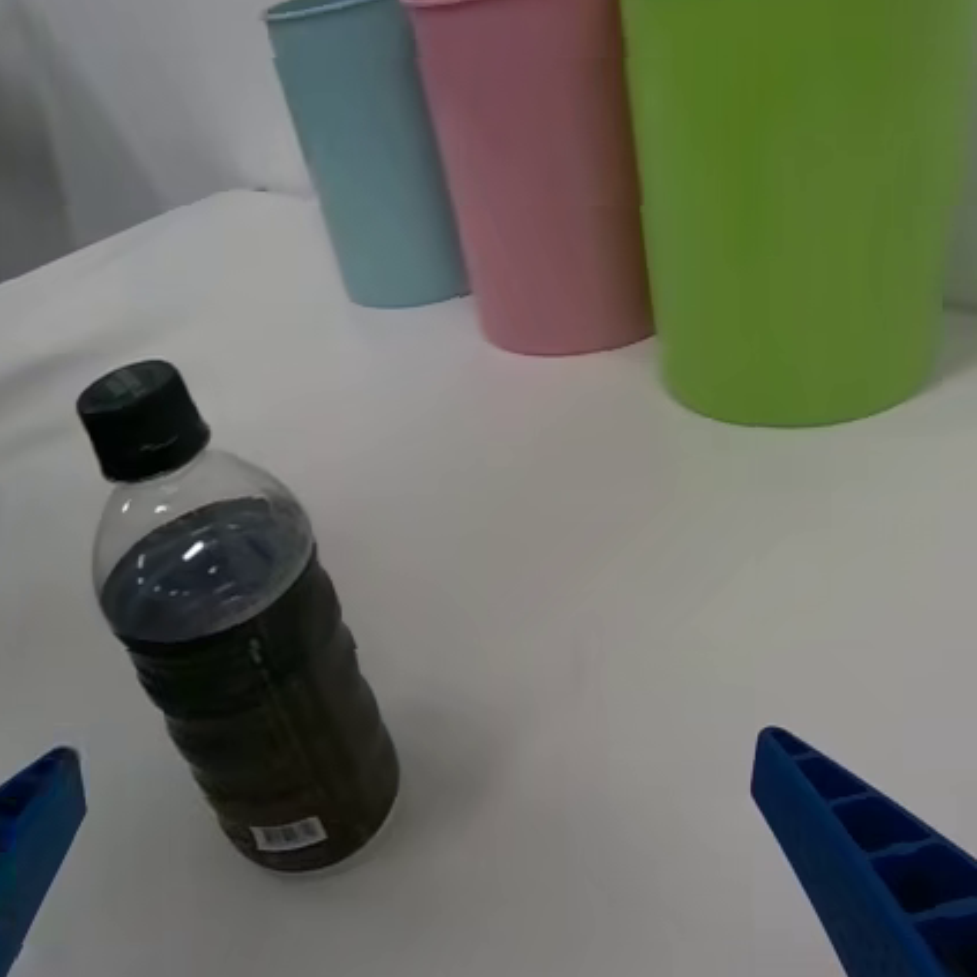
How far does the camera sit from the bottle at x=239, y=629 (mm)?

approx. 258 millimeters

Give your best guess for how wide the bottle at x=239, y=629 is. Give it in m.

approx. 0.062 meters

